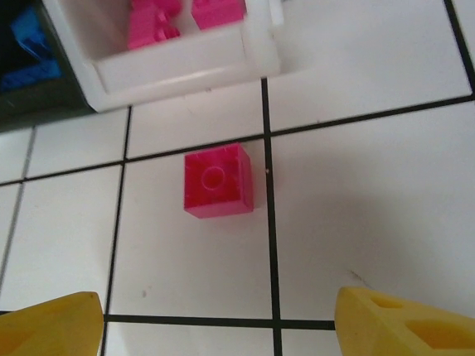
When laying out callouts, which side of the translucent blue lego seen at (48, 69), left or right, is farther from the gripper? Left
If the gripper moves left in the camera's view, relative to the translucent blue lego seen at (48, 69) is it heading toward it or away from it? Toward it
